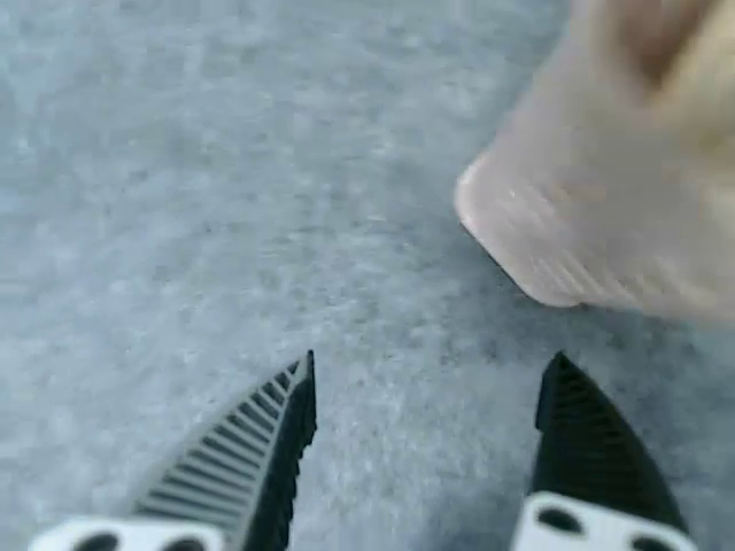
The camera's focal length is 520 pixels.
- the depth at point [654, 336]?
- 21.1 centimetres
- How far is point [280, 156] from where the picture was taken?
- 22.4 centimetres
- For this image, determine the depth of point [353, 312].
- 22.2 centimetres
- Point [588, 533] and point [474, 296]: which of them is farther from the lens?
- Point [474, 296]
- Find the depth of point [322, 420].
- 22.5 centimetres
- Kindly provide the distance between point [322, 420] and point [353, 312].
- 4.9 centimetres
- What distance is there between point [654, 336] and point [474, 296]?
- 7.3 centimetres
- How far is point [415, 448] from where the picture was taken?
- 22.1 centimetres
